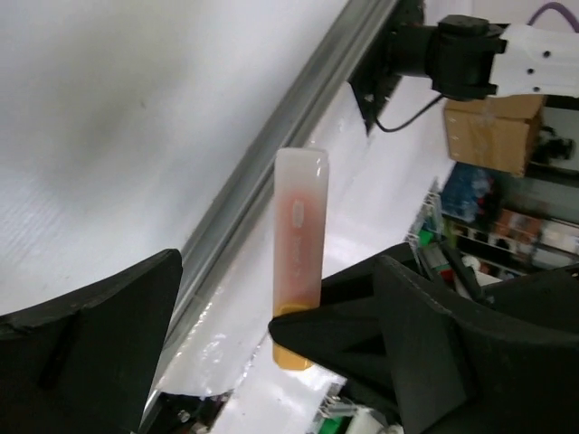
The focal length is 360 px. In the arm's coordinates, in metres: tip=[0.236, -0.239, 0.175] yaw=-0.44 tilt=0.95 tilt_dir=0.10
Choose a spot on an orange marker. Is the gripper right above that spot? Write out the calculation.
Orange marker: pixel (302, 169)
Where the gripper would land: (99, 177)
Gap right in the picture ≈ 0.021 m
Gap up in the picture ≈ 0.033 m
Picture right, in the arm's axes = (cos(yaw), sin(yaw)) = (cos(-0.44), sin(-0.44)) = (0.905, -0.426)
Picture up, in the arm's axes = (-sin(yaw), cos(yaw)) = (0.426, 0.905)
Move = gap right * picture right + gap up * picture up = 0.021 * (0.905, -0.426) + 0.033 * (0.426, 0.905) = (0.033, 0.021) m
Target = tip + move = (0.236, -0.239) + (0.033, 0.021) = (0.269, -0.218) m
Length of the move = sqrt(0.033^2 + 0.021^2) = 0.039 m
Lined up (within 0.02 m)? 0.039 >= 0.02, so no
